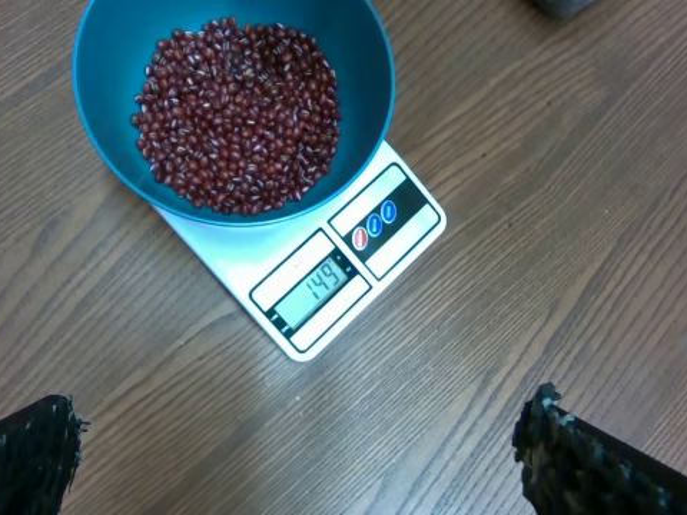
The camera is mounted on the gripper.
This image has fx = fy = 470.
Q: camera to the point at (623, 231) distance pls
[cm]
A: 39.1 centimeters
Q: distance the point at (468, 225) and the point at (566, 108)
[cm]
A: 13.7 centimeters
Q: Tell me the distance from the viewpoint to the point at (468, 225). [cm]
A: 36.4 centimeters
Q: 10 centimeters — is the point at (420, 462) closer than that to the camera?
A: No
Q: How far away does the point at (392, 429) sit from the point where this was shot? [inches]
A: 12.9 inches
